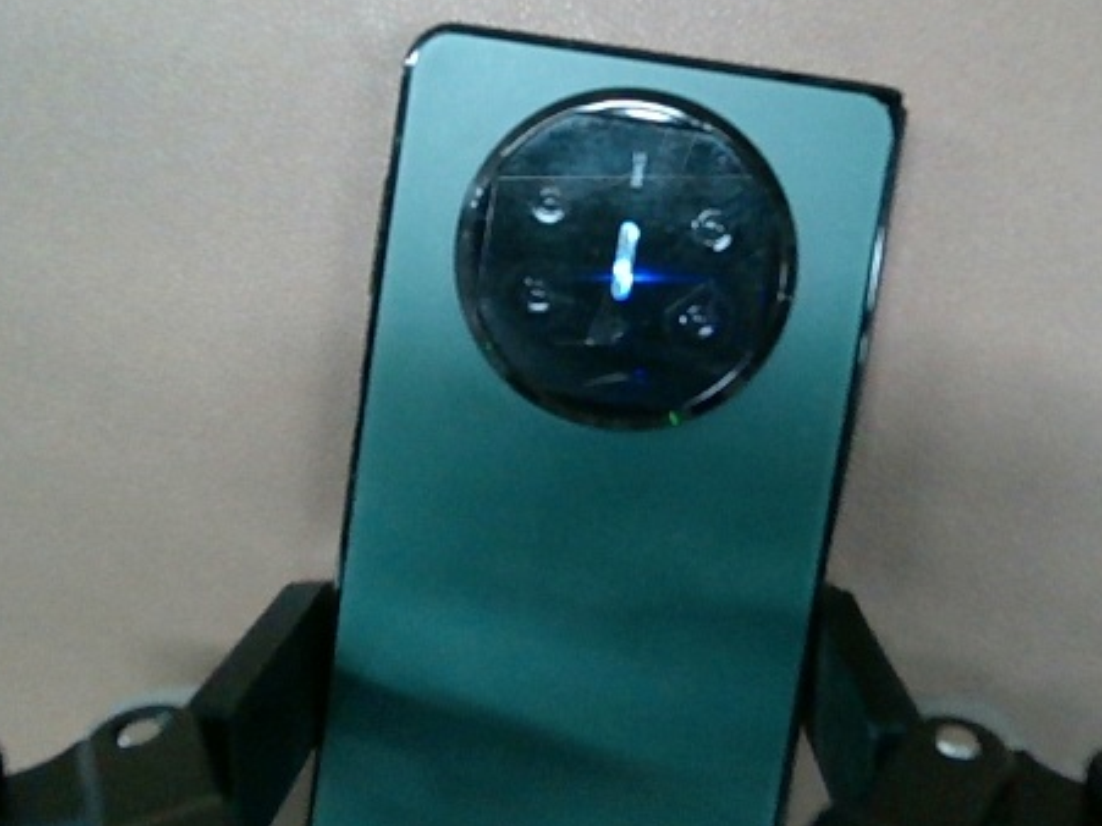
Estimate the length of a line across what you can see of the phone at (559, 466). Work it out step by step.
Physical span ≈ 6.8 cm
Opposite edges: (358, 436), (834, 509)
Span in the image = √((834 - 358)² + (509 - 436)²) = 482 px
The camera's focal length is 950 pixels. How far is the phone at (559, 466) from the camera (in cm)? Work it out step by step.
Depth = focal length · physical span / span in the image = 950 · 6.8 / 482 = 13.4 cm
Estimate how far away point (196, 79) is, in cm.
14.5
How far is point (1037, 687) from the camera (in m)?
0.14
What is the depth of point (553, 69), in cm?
12.9
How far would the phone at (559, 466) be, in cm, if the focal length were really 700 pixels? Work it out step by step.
Depth = focal length · physical span / span in the image = 700 · 6.8 / 482 = 9.9 cm
